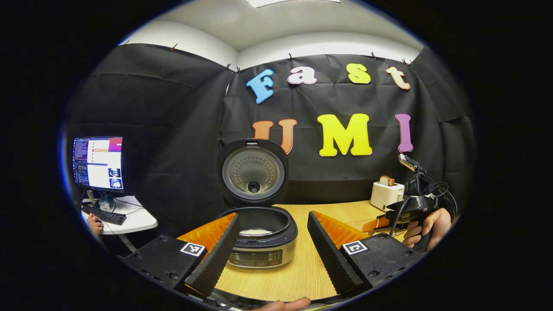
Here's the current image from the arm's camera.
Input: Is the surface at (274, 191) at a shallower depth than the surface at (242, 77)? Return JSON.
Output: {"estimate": true}
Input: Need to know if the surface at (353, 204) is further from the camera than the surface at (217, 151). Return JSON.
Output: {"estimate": false}
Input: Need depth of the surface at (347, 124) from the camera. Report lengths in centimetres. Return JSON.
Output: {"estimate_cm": 70.2}
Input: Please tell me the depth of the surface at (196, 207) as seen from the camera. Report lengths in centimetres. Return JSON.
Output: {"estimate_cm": 79.2}
